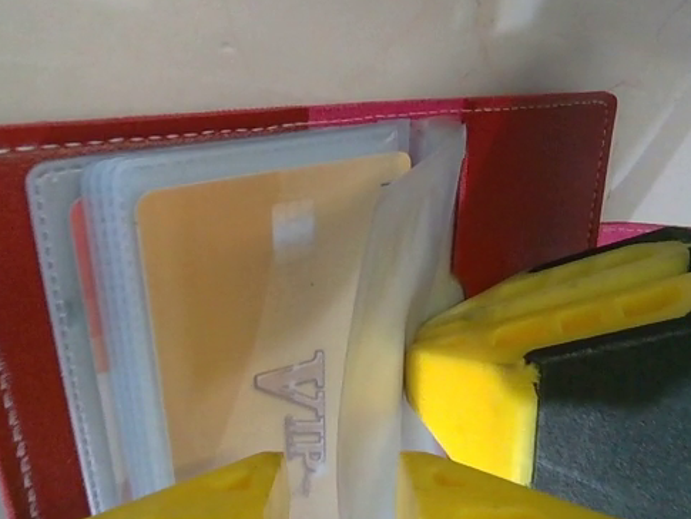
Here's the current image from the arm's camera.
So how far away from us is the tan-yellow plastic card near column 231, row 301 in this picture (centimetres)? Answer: 9.1
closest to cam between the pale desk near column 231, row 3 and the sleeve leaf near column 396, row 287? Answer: pale desk
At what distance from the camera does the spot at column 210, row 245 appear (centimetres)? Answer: 8.6
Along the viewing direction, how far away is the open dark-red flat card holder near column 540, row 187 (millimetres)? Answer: 149
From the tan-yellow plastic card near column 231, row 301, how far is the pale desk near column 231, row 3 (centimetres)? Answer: 4.8
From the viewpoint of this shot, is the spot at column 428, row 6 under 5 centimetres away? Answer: No
